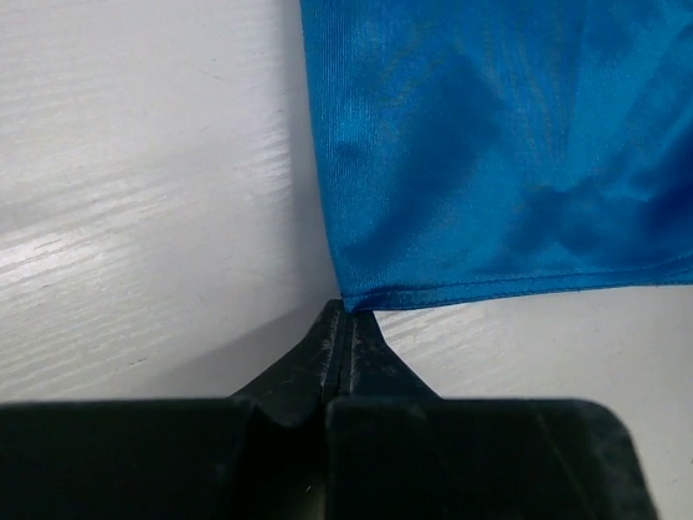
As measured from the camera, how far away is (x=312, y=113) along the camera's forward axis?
6.08 inches

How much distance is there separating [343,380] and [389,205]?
0.274 ft

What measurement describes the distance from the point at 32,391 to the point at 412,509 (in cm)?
14.3

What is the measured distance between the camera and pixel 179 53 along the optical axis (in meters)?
0.145

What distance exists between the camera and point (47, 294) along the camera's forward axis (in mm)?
138

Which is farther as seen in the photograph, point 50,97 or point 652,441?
point 652,441

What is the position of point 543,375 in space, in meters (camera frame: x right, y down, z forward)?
(0.078, 0.045, 0.187)

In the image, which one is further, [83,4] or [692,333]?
[692,333]

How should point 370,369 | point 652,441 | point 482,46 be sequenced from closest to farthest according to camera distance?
point 370,369
point 482,46
point 652,441

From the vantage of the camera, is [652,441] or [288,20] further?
[652,441]

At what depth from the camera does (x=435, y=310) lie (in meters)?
0.172

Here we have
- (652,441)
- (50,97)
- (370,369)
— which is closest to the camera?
(370,369)

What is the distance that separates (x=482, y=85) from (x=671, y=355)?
5.75 inches

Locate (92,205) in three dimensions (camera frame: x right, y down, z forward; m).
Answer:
(-0.072, -0.016, 0.140)

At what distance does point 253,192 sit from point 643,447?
0.195 m

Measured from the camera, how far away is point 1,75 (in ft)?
0.436

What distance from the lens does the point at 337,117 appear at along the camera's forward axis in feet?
0.513

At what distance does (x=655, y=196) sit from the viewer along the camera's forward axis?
19.0 centimetres

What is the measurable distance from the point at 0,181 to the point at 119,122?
3.5 cm

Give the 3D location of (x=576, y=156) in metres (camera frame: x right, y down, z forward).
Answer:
(0.087, -0.039, 0.180)

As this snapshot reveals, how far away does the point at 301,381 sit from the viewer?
3.43 inches

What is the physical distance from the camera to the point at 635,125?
0.608ft

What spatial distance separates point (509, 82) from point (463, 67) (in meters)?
0.019
